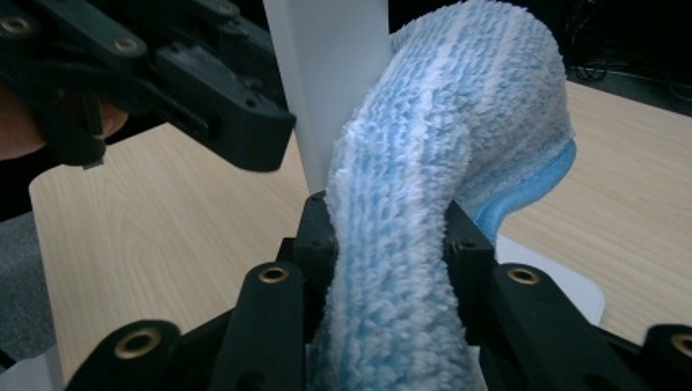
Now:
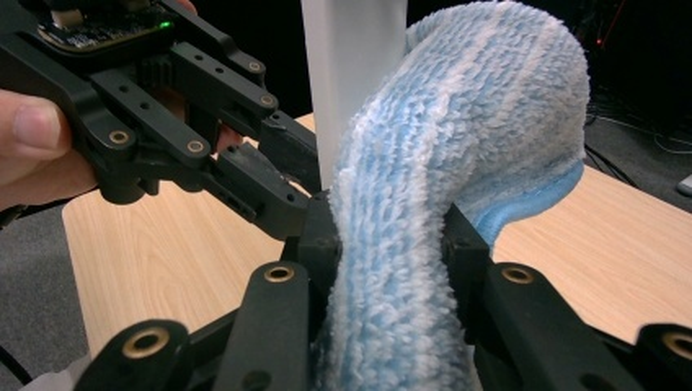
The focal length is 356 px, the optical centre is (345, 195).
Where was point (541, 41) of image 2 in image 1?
moved
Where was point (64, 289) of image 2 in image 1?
hidden
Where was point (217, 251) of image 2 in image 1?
[199, 212]
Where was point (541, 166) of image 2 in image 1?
moved
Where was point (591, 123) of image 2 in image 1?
[601, 78]
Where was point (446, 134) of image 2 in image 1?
moved
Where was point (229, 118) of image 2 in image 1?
moved
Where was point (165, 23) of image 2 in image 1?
out of view
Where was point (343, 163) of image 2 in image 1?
moved
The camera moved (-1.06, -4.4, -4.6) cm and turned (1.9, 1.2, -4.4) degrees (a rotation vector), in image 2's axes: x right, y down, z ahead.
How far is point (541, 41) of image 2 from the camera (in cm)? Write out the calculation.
Match in image 1: it moved, so can't triangulate
Estimated depth ≈ 8.8 cm
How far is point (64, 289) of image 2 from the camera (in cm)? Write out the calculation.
Match in image 1: hidden, so can't triangulate
Estimated depth ≈ 109.0 cm
